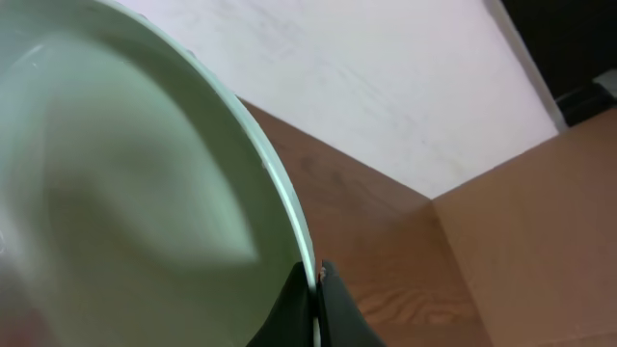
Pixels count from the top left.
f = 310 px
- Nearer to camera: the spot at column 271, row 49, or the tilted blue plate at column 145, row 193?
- the tilted blue plate at column 145, row 193
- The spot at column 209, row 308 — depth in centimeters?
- 12.9 centimetres
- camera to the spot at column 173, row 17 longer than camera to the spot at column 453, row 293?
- no
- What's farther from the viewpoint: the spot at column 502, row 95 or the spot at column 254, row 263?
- the spot at column 502, row 95
